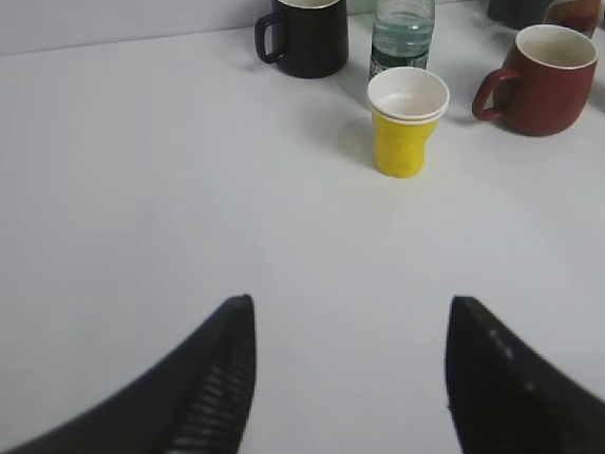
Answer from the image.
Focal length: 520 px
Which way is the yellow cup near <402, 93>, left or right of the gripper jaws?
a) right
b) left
a
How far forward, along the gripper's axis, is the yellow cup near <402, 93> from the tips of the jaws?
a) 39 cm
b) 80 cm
a
